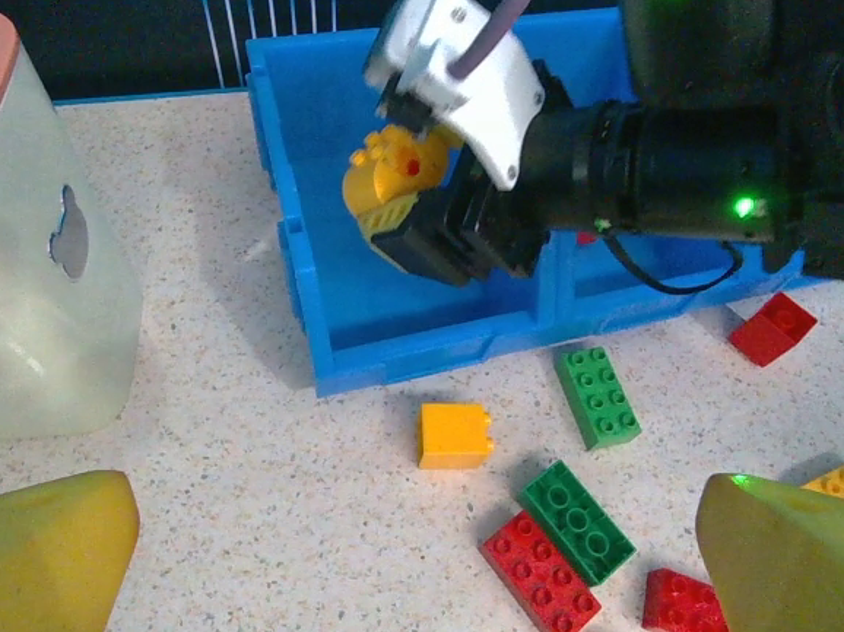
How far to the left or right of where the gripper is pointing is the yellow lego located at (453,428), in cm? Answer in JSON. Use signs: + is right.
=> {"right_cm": 2.3}
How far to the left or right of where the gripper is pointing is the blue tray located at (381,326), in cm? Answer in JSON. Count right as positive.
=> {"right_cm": -2.4}
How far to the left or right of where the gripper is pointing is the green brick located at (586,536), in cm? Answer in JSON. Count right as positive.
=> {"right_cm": 9.9}
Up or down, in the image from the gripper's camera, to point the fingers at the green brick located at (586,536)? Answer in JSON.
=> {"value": "down"}
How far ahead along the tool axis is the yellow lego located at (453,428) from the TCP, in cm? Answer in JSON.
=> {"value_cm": 20.1}
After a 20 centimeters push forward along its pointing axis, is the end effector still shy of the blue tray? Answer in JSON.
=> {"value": true}
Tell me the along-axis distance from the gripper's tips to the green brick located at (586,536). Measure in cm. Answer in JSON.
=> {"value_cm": 16.1}
